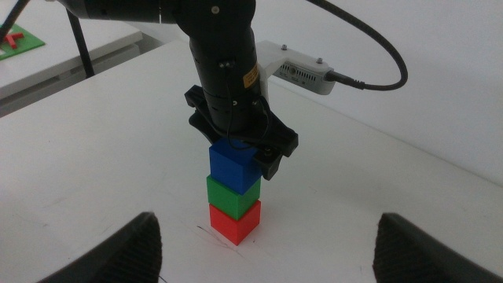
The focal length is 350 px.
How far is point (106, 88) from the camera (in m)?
0.75
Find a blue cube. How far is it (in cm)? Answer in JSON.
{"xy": [234, 168], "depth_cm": 39.7}
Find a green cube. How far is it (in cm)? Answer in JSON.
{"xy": [234, 203], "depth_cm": 43.8}
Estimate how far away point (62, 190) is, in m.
0.55
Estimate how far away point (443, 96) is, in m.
0.57
